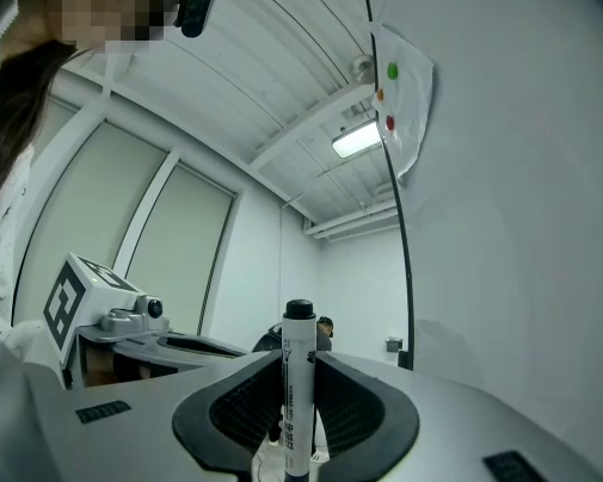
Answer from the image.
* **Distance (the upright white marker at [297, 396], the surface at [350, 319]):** 239 centimetres.
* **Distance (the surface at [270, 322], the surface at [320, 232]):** 151 centimetres.
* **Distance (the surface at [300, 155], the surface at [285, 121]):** 42 centimetres.
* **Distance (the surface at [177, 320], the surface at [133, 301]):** 166 centimetres.
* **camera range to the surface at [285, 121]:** 163 centimetres.
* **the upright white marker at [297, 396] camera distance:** 8 centimetres.
